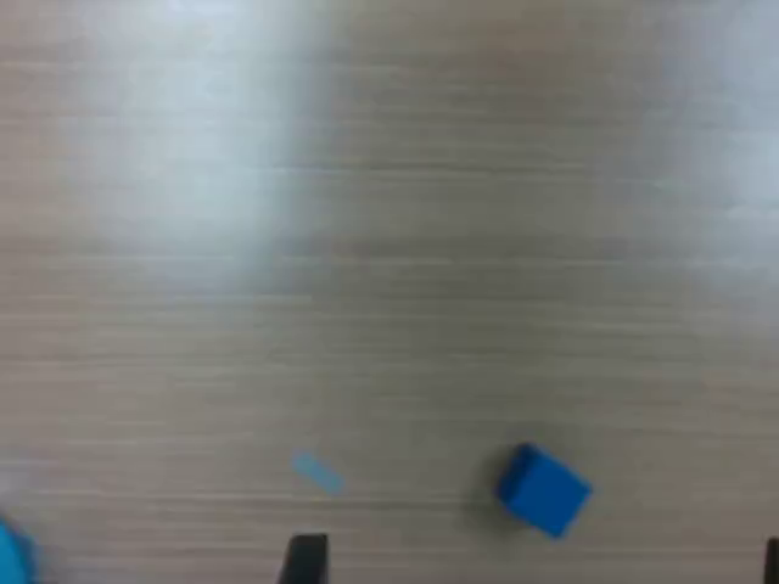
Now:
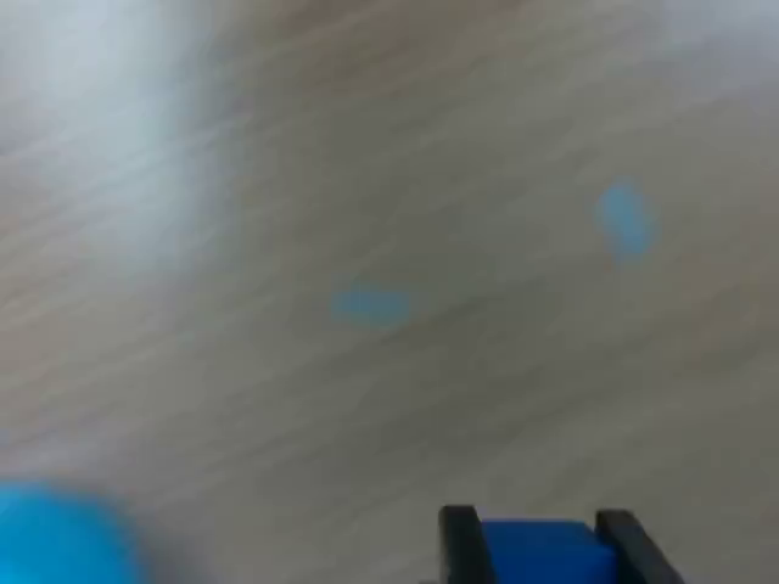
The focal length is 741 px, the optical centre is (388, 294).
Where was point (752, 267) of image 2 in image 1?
[611, 563]
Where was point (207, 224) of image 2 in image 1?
[226, 363]
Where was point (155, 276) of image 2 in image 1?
[169, 385]
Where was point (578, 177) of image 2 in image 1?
[510, 443]
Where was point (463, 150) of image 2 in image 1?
[434, 388]
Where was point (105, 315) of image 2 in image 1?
[118, 399]
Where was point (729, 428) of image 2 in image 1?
out of view
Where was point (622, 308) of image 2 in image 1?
[505, 554]
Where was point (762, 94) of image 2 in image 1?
[663, 440]
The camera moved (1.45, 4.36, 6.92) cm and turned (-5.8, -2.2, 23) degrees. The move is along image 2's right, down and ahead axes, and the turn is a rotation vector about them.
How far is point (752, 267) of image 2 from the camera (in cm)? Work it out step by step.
Same point in image 1: (611, 563)
Lens distortion: small
Without the rotation = (611, 563) rotated by (5.8, 2.2, -23) degrees = (708, 374)
Shift in y = 374 - 267 = 107 px
Pixels from centre = 374 - 294 = 80 px
Depth = (focal length * move down - pixels from centre * move ahead) / shift = (741 * 4.36 - 80 * 6.92) / 107 = (3230.76 - 553.6) / 107 = 2677.16 / 107 = 25.0 cm
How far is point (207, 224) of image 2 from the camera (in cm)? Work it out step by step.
Same point in image 1: (226, 363)
Lens distortion: small
Without the rotation = (226, 363) rotated by (5.8, 2.2, -23) degrees = (280, 341)
Shift in y = 341 - 224 = 117 px
Pixels from centre = 341 - 294 = 47 px
Depth = (focal length * move down - pixels from centre * move ahead) / shift = (741 * 4.36 - 47 * 6.92) / 117 = (3230.76 - 325.24) / 117 = 2905.52 / 117 = 24.8 cm
